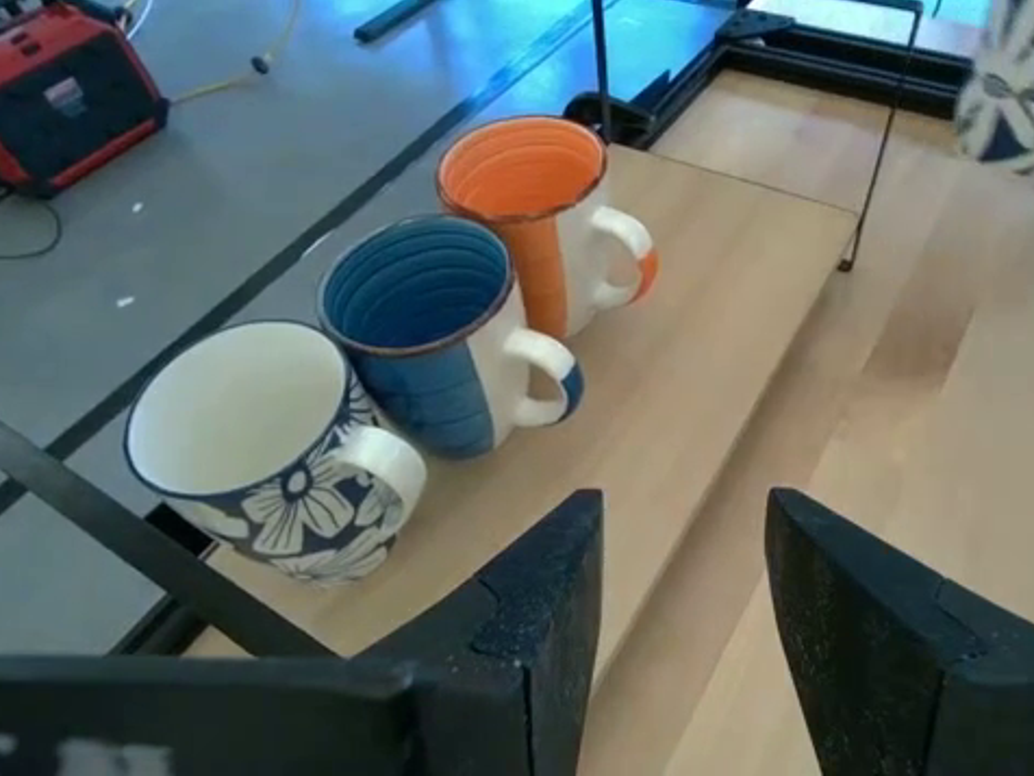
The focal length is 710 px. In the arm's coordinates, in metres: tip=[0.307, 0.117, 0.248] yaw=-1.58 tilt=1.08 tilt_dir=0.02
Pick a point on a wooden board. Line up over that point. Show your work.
Wooden board: pixel (681, 355)
Where the gripper would land: below the picture
Gap right in the picture: about 0.016 m
Gap up in the picture: about 0.228 m
Picture right, in the arm's axes = (cos(yaw), sin(yaw)) = (cos(-1.58), sin(-1.58)) = (-0.009, -1.000)
Picture up, in the arm's axes = (-sin(yaw), cos(yaw)) = (1.000, -0.009)
Move = gap right * picture right + gap up * picture up = 0.016 * (-0.009, -1.000) + 0.228 * (1.000, -0.009) = (0.228, -0.018) m
New position = tip + move = (0.307, 0.117) + (0.228, -0.018) = (0.535, 0.099) m
Length of the move = sqrt(0.228^2 + (-0.018)^2) = 0.229 m
Lined up before moving (within 0.02 m)? 0.229 >= 0.02, so no
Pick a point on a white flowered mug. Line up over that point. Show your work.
White flowered mug: pixel (259, 446)
Where the gripper would land: below the picture
Gap right in the picture: about -0.159 m
Gap up in the picture: about 0.110 m
Picture right, in the arm's axes = (cos(yaw), sin(yaw)) = (cos(-1.58), sin(-1.58)) = (-0.009, -1.000)
Picture up, in the arm's axes = (-sin(yaw), cos(yaw)) = (1.000, -0.009)
Move = gap right * picture right + gap up * picture up = -0.159 * (-0.009, -1.000) + 0.110 * (1.000, -0.009) = (0.111, 0.158) m
New position = tip + move = (0.307, 0.117) + (0.111, 0.158) = (0.418, 0.275) m
Length of the move = sqrt(0.111^2 + 0.158^2) = 0.193 m
Lined up before moving (within 0.02 m)? 0.193 >= 0.02, so no
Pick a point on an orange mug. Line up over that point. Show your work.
Orange mug: pixel (520, 170)
Where the gripper would land: below the picture
Gap right in the picture: about -0.070 m
Gap up in the picture: about 0.285 m
Picture right, in the arm's axes = (cos(yaw), sin(yaw)) = (cos(-1.58), sin(-1.58)) = (-0.009, -1.000)
Picture up, in the arm's axes = (-sin(yaw), cos(yaw)) = (1.000, -0.009)
Move = gap right * picture right + gap up * picture up = -0.070 * (-0.009, -1.000) + 0.285 * (1.000, -0.009) = (0.286, 0.067) m
New position = tip + move = (0.307, 0.117) + (0.286, 0.067) = (0.593, 0.184) m
Length of the move = sqrt(0.286^2 + 0.067^2) = 0.294 m
Lined up before moving (within 0.02 m)? 0.294 >= 0.02, so no
